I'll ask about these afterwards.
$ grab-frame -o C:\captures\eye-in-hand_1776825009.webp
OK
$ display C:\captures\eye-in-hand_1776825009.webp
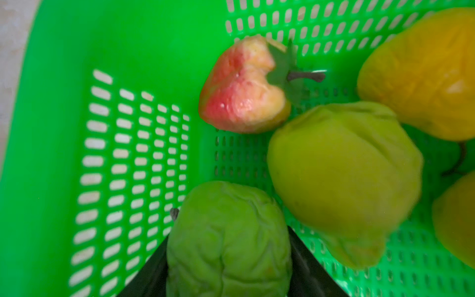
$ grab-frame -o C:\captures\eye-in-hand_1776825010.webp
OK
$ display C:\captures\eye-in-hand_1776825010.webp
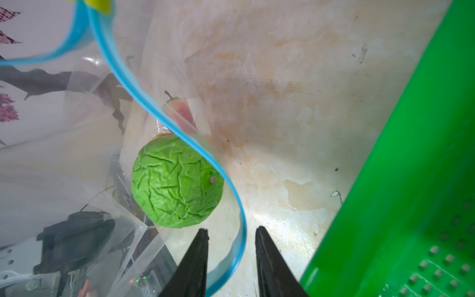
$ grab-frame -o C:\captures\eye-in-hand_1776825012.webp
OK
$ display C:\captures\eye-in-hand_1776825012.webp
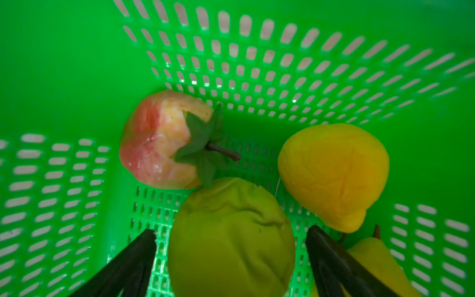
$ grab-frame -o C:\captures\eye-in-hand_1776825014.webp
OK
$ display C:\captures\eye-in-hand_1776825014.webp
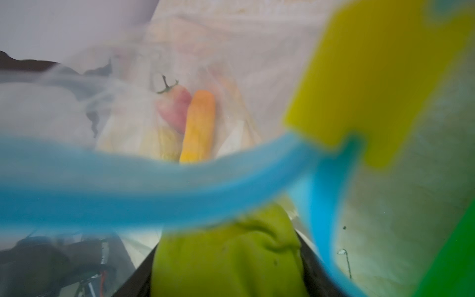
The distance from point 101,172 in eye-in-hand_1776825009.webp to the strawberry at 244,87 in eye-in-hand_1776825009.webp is 0.078 metres.
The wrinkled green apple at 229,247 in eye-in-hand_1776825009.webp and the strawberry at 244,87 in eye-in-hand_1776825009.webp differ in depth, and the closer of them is the wrinkled green apple.
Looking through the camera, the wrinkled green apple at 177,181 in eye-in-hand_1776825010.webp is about 0.102 metres away.
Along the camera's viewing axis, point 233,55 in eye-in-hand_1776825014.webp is 0.280 metres out.
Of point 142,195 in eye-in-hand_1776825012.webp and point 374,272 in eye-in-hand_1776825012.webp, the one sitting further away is point 142,195 in eye-in-hand_1776825012.webp.
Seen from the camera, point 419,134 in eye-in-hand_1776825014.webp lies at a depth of 0.148 metres.
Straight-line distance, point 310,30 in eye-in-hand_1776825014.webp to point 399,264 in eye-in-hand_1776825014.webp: 0.247 metres.
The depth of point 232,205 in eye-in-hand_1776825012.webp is 0.082 metres.
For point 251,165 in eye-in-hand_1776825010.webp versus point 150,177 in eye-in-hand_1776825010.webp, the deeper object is point 251,165 in eye-in-hand_1776825010.webp.
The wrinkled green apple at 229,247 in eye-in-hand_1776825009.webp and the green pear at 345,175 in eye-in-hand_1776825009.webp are 0.051 metres apart.
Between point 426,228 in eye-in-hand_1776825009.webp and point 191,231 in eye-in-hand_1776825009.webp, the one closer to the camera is point 191,231 in eye-in-hand_1776825009.webp.
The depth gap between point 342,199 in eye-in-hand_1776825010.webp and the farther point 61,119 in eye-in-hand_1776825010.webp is 0.339 metres.
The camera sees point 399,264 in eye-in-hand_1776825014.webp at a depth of 0.138 metres.
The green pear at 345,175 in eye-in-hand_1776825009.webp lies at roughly 0.063 metres from the camera.
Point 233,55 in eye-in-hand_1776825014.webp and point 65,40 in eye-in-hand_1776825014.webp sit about 0.444 metres from each other.
